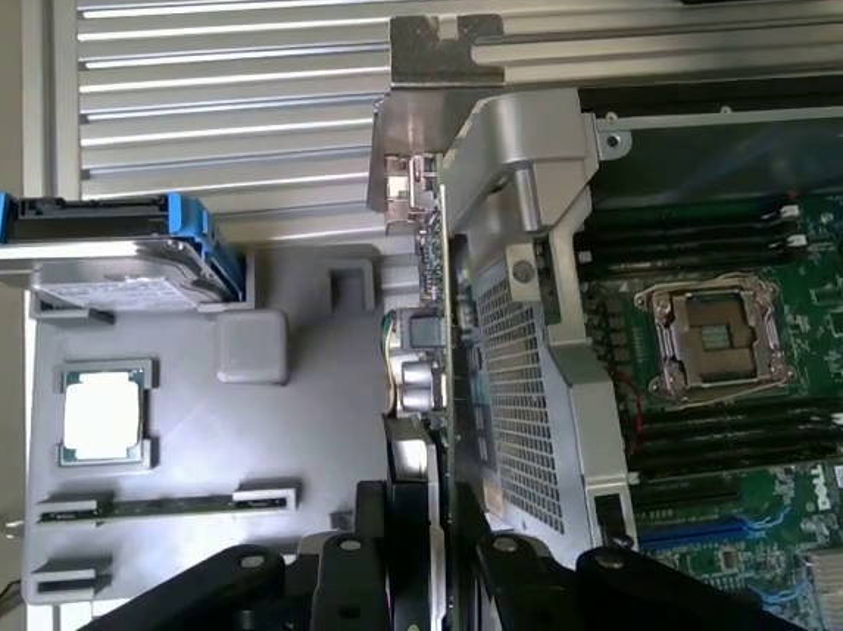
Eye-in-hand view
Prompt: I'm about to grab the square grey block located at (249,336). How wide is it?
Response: approx. 2.7 cm

